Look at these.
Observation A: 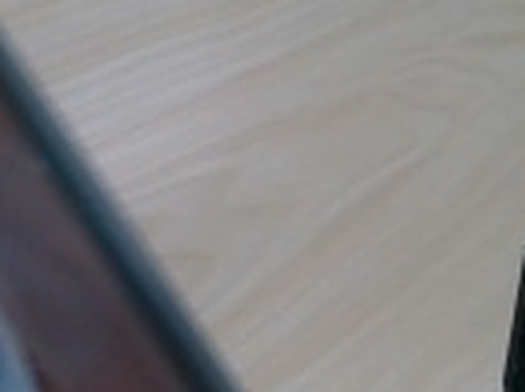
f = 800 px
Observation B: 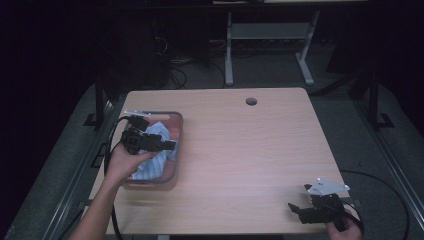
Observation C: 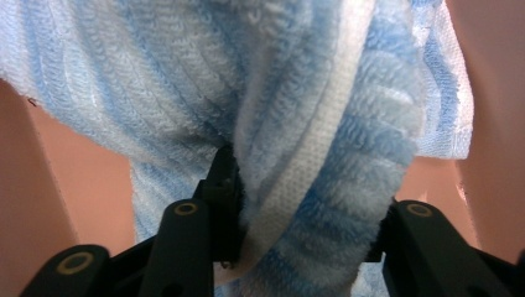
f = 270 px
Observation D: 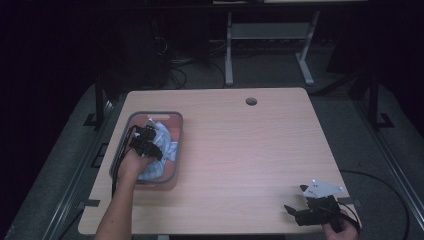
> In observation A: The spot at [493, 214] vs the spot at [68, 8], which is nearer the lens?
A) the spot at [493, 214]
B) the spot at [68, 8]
B) the spot at [68, 8]
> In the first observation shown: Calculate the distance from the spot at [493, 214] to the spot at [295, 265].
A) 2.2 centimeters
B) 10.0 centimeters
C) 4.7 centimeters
B) 10.0 centimeters
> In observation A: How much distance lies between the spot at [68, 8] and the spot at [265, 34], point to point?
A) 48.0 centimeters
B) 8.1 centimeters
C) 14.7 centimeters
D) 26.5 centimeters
B) 8.1 centimeters
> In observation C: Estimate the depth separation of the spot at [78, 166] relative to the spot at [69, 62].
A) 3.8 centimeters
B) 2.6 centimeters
A) 3.8 centimeters
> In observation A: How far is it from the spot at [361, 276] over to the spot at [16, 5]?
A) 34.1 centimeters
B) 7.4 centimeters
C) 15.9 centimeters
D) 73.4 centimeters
C) 15.9 centimeters
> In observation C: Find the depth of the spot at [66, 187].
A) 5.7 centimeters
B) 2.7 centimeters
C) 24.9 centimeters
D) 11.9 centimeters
D) 11.9 centimeters
